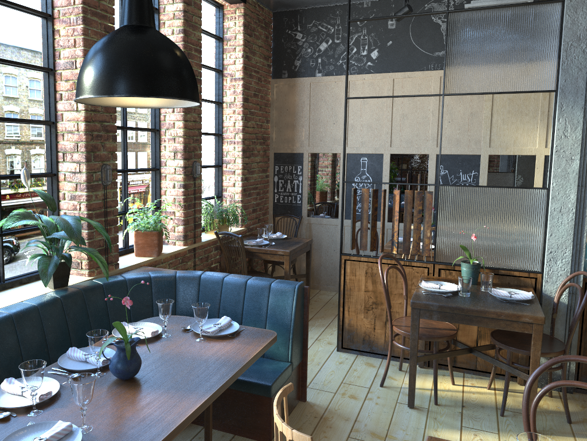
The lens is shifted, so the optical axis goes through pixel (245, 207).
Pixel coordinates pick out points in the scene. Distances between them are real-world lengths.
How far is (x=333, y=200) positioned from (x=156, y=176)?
2.33 m

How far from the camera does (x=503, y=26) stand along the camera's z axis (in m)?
3.54

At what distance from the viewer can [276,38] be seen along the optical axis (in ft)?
19.8

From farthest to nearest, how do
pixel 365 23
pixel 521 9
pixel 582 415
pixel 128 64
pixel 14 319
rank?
pixel 365 23 → pixel 521 9 → pixel 582 415 → pixel 14 319 → pixel 128 64

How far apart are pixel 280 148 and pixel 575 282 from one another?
347 centimetres

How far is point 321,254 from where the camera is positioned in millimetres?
6058

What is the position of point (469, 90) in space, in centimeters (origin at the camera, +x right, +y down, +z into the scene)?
(162, -85, 367)

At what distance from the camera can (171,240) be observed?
4.54 metres

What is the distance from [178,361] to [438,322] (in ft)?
6.87

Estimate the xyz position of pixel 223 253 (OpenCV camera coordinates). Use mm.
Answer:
(-213, 442, 4854)

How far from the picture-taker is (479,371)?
12.4 feet

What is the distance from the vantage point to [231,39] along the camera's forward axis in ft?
17.7

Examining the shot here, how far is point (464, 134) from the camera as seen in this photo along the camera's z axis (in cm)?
529

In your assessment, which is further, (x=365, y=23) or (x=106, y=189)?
(x=365, y=23)

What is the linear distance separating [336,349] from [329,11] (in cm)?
375

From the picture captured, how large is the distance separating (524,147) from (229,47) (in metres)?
3.21

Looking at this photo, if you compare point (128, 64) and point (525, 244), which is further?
point (525, 244)

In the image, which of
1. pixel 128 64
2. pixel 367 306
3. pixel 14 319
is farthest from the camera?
pixel 367 306

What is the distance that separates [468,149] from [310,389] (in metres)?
3.16

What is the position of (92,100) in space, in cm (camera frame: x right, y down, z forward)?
(-68, -47, 225)

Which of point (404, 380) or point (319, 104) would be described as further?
point (319, 104)

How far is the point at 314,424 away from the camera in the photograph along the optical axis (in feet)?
10.2

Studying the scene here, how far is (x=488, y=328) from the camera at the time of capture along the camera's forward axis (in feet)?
12.3
